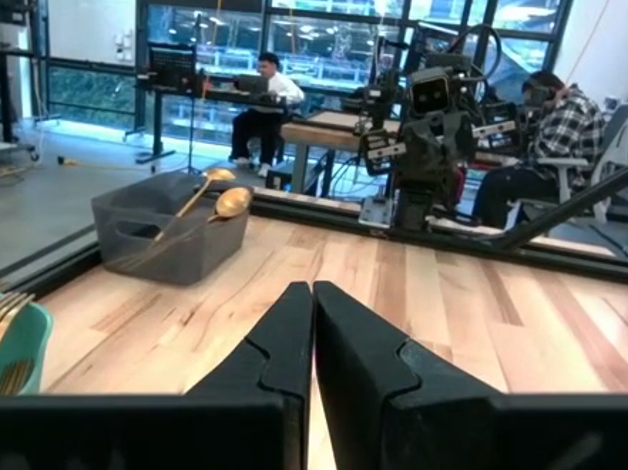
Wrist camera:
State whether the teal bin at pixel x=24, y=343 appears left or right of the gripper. left
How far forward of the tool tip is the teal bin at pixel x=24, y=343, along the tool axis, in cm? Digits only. 15.5
